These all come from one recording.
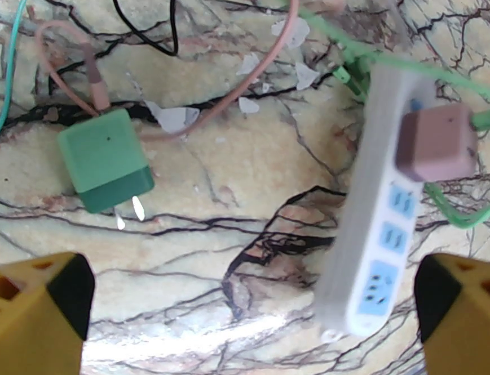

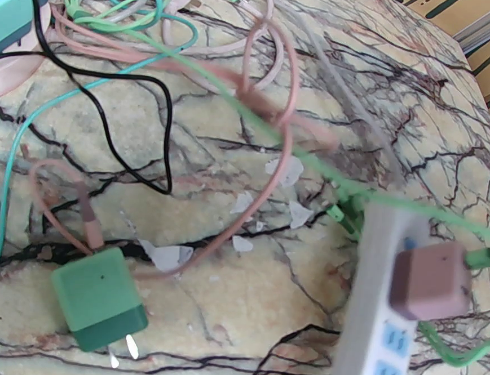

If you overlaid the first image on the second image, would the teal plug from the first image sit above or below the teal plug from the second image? Above
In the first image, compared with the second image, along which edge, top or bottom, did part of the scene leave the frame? Top
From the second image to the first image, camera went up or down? Down
